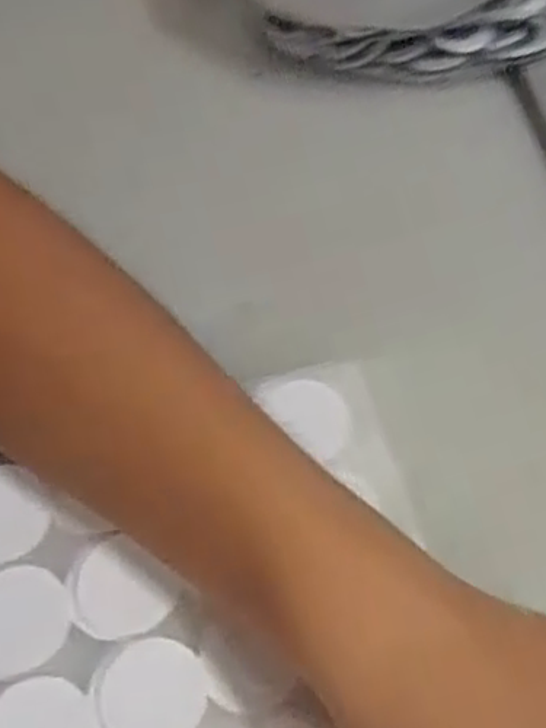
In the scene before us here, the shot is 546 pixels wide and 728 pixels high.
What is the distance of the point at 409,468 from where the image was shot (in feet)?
0.989

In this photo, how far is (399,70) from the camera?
342 mm

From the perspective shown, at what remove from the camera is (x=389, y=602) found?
20.3 centimetres

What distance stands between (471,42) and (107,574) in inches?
8.80

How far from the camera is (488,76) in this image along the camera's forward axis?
33.9 centimetres

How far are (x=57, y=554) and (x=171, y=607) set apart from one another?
0.035m

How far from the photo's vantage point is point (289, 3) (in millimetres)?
319

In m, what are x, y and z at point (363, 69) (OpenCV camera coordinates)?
(0.034, -0.112, 0.344)

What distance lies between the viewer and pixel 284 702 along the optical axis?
25.0cm

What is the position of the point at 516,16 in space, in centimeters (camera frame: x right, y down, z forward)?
(9.0, -12.9, 32.8)

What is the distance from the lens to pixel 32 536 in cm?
26.7

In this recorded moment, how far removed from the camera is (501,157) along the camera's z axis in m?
0.333

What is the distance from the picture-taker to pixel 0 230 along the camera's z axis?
257 mm

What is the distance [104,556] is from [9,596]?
26mm

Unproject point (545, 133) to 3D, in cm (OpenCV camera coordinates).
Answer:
(10.1, -8.6, 33.0)
